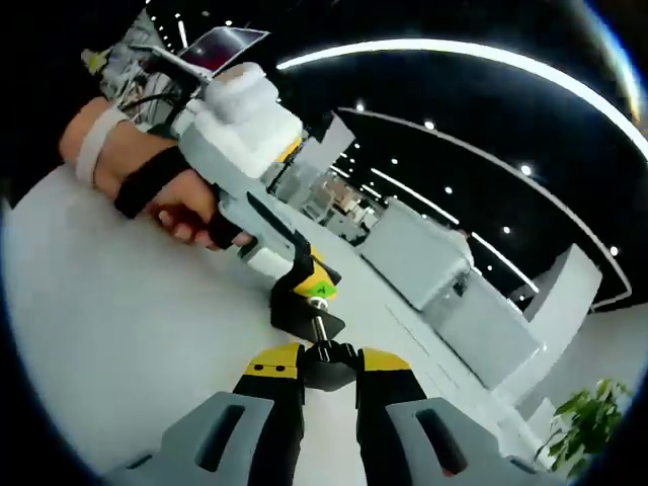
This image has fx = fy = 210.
deeper object, the knob at (326, 360) vs the screw at (318, 327) - The screw.
sensor-to-spot at pixel (272, 258) distance - 146 mm.
camera depth of the spot at pixel (181, 225) - 127 mm.
distant one of the spot at pixel (206, 169), the spot at pixel (427, 330) - The spot at pixel (427, 330).
